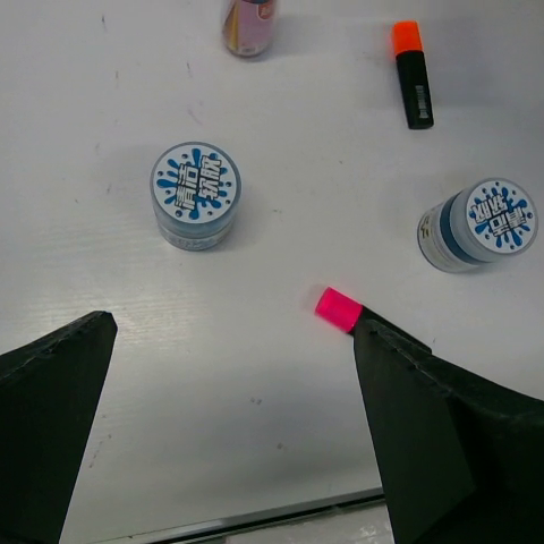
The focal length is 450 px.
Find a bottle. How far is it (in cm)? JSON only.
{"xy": [251, 19], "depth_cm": 36.0}
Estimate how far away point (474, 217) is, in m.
0.334
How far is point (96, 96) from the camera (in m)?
0.382
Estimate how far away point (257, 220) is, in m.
0.383
